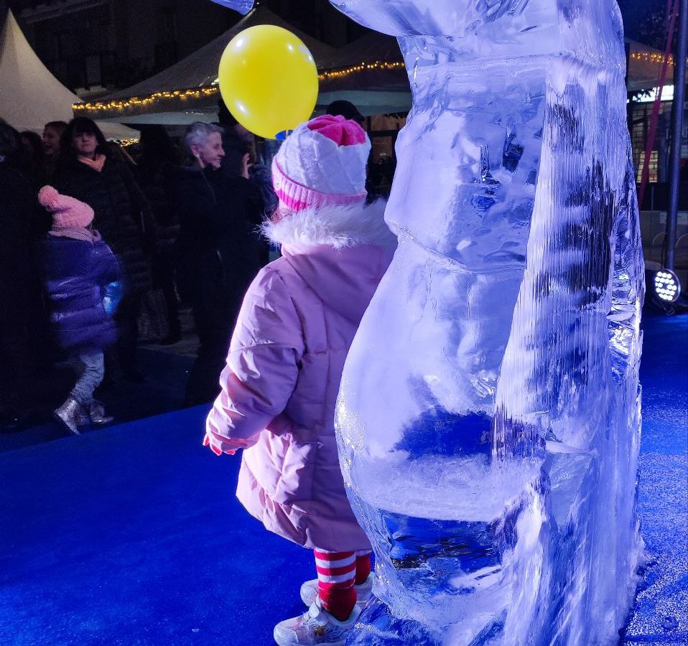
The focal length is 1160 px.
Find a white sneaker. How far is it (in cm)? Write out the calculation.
Location: (360, 591)
Endpoints: (301, 593), (372, 589)
Size in pixels = sqrt((372 - 301)^2 + (593 - 589)^2) = 71 px
Actual size ≈ 12.9 cm
Distance from the camera = focal length * actual size / size in pixels = 1160 * 12.9 / 71 = 210.8 cm
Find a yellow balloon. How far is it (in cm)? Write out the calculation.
Location: (268, 80)
Endpoints: (254, 27), (281, 132)
Size in pixels = sqrt((281 - 254)^2 + (132 - 27)^2) = 108 px
Actual size ≈ 26.3 cm
Distance from the camera = focal length * actual size / size in pixels = 1160 * 26.3 / 108 = 282.5 cm
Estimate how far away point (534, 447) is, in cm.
151.6
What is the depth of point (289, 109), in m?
2.86
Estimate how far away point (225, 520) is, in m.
2.39
